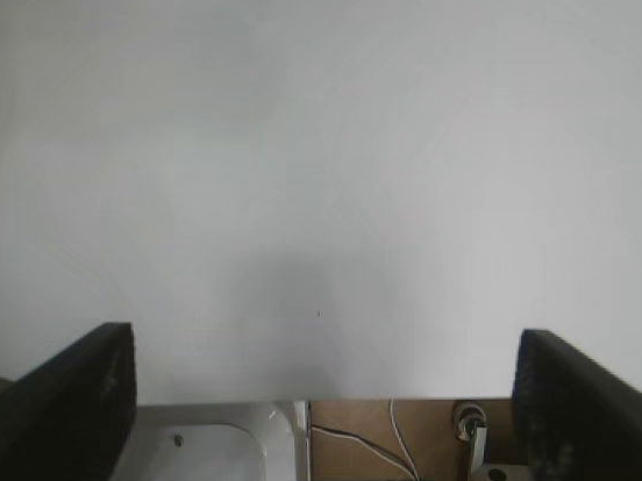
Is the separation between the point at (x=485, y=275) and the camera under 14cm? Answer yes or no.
no
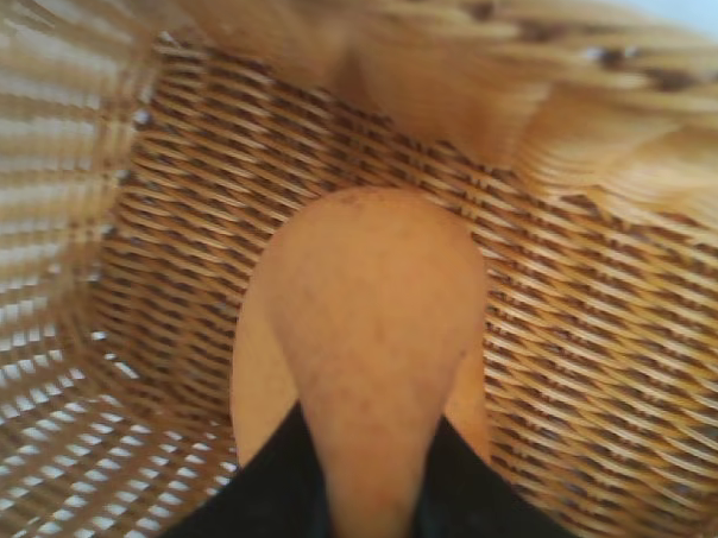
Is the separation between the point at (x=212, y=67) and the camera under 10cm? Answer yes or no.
no
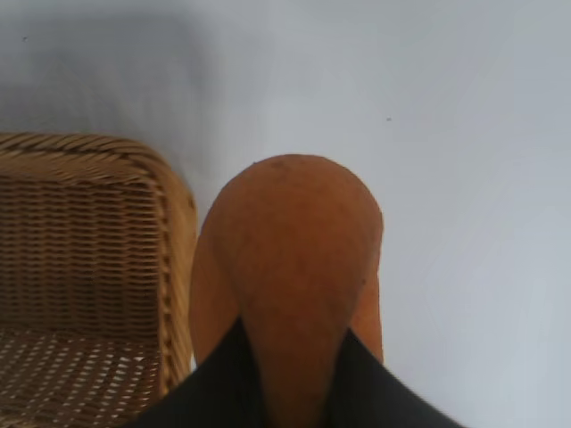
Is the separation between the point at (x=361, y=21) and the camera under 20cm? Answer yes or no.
no
